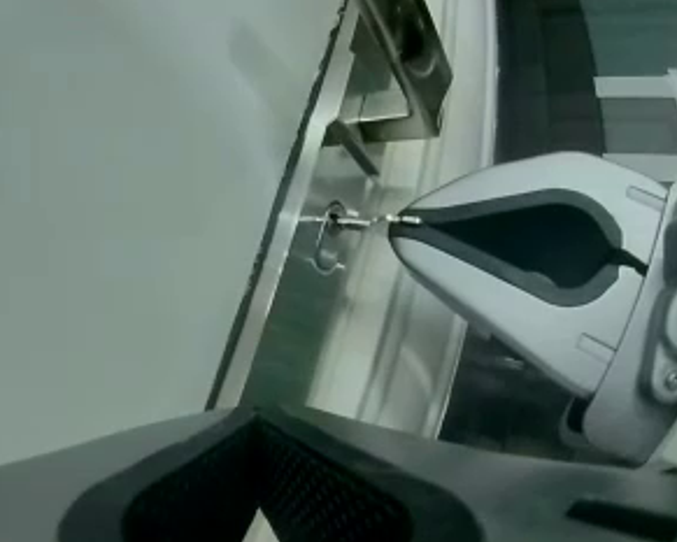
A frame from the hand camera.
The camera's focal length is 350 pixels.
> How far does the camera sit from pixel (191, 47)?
11.1cm
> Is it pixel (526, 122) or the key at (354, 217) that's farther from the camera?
pixel (526, 122)
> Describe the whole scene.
A pale grey gripper with a dark, teardrop-shaped opening points its tip at a small metal piece at a lock-like fitting on a shiny metal plate. A metal bracket-like part sticks out above it, and a plain, pale panel fills the left side. A dark part with a textured, V-shaped notch runs along the bottom.
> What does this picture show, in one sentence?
A close-up of a robot-style gripper with its tip at a small metal piece, which looks like a key, by a lock-like fitting on a metal plate.
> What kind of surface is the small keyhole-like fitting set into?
A shiny metal plate
